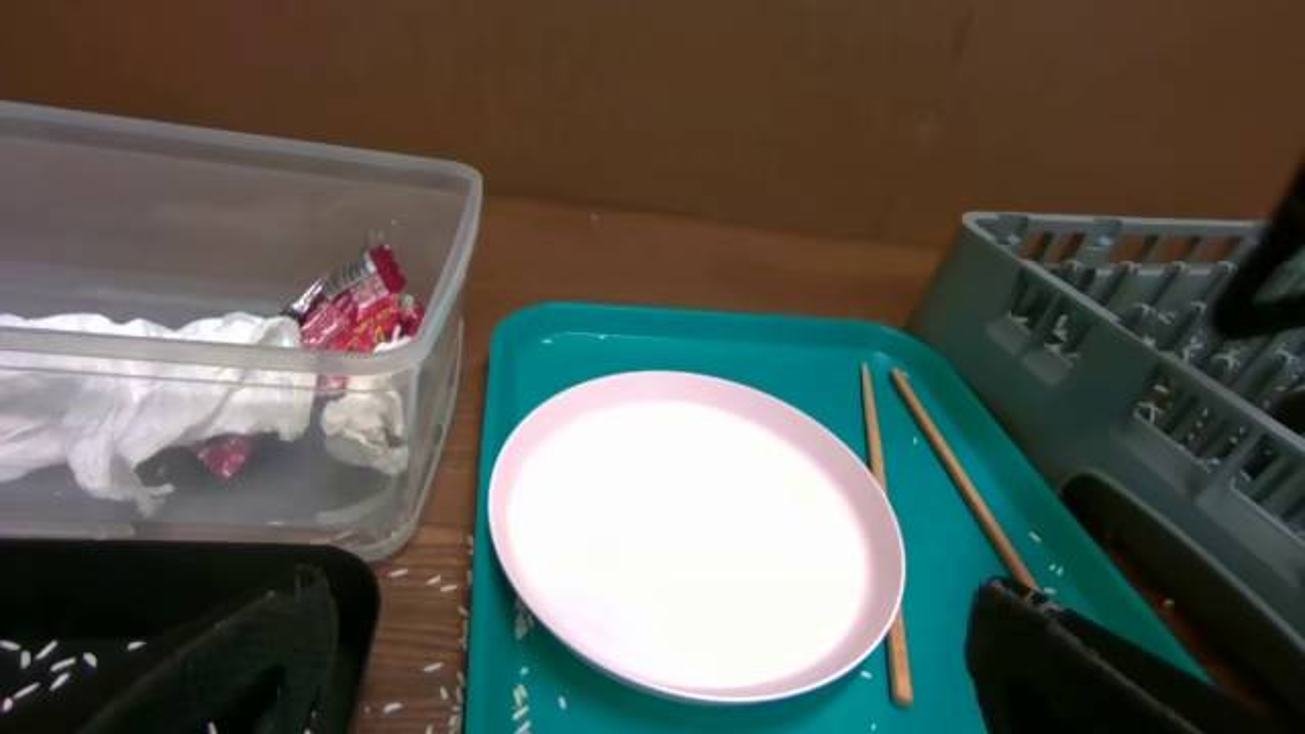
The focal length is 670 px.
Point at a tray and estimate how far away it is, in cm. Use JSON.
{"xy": [563, 343], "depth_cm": 41.6}
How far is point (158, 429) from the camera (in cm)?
24.3
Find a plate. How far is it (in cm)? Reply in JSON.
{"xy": [696, 531], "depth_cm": 30.9}
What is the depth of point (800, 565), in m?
0.302
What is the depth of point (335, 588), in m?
0.224
